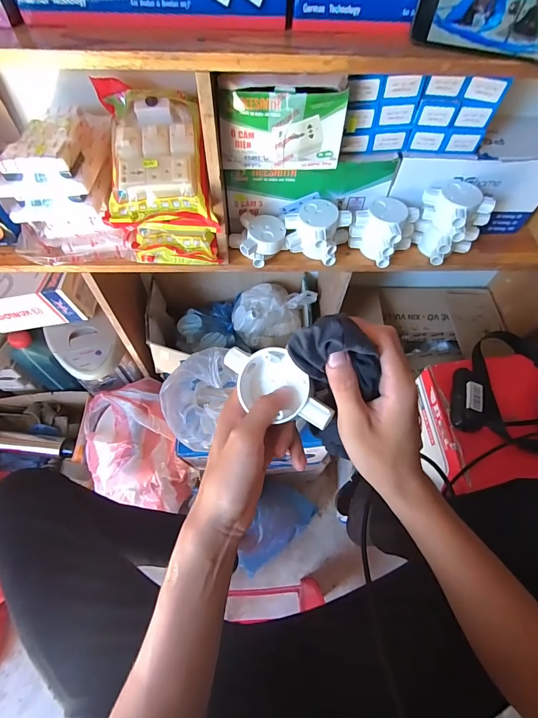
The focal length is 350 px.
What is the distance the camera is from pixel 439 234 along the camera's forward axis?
0.615m

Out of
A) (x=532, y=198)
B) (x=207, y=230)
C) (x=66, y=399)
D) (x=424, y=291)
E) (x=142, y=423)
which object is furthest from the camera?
(x=66, y=399)

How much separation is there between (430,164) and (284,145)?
0.253 metres

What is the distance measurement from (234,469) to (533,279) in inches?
35.03

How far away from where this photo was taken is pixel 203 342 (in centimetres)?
87.9

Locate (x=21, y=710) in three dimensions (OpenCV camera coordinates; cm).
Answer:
(-60.0, 85.1, 82.5)

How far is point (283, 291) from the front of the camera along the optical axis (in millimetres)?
918

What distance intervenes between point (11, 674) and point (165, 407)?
86.4 centimetres

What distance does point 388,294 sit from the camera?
975 mm

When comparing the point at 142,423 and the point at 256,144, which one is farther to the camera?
the point at 142,423

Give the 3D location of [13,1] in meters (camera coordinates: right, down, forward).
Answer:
(-0.275, -0.384, 0.379)

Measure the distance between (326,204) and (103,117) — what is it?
0.385 m

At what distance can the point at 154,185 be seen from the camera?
48.6 centimetres

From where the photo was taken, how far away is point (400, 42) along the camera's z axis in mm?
403

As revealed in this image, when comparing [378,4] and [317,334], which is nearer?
[317,334]

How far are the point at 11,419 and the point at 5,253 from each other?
64.3 cm

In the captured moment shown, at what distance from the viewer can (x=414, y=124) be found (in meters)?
0.521

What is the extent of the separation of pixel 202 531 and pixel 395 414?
0.582 ft

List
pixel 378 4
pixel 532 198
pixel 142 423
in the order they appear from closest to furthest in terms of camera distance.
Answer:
pixel 378 4
pixel 532 198
pixel 142 423

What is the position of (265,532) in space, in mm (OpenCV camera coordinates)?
(-8, 432, 855)

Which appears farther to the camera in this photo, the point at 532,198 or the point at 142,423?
the point at 142,423

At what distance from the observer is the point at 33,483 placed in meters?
0.560

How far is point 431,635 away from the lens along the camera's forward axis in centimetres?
40.3
